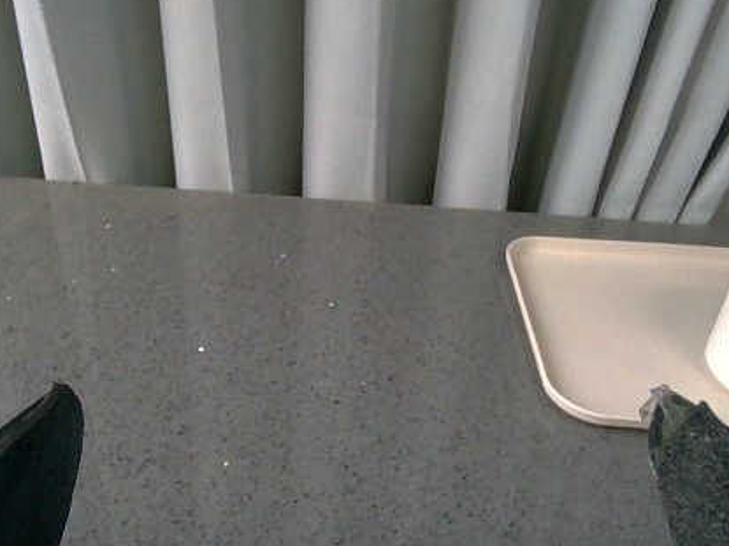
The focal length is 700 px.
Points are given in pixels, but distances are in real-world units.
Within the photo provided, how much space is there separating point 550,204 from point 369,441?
37.7 cm

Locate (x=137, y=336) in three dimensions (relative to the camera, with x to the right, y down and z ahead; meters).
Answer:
(-0.163, 0.045, 0.491)

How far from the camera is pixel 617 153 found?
2.207 feet

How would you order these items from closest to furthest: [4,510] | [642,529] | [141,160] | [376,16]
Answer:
[4,510]
[642,529]
[376,16]
[141,160]

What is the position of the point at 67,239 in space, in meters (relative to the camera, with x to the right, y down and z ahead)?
(-0.264, -0.030, 0.601)

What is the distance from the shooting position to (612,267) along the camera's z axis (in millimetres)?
614

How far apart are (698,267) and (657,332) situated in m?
0.116

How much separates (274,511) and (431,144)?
17.02 inches

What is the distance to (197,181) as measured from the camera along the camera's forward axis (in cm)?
69.9

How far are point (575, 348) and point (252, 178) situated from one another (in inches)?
14.25

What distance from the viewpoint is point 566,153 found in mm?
672

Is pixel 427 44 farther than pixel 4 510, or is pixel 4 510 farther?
pixel 427 44

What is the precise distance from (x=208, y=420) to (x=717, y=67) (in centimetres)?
50.1

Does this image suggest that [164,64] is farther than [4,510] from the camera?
Yes

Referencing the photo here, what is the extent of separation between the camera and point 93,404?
1.405 ft

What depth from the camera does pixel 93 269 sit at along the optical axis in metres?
0.561

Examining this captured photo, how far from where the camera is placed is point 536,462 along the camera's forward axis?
0.417 metres

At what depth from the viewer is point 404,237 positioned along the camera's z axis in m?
0.640

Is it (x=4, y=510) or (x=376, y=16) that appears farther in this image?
(x=376, y=16)

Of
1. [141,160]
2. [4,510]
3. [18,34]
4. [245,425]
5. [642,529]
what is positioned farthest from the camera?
[141,160]

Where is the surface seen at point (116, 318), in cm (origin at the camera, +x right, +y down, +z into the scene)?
(-18.4, 3.4, 50.6)

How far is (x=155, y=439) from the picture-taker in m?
0.406

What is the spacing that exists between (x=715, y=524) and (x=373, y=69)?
1.864 feet
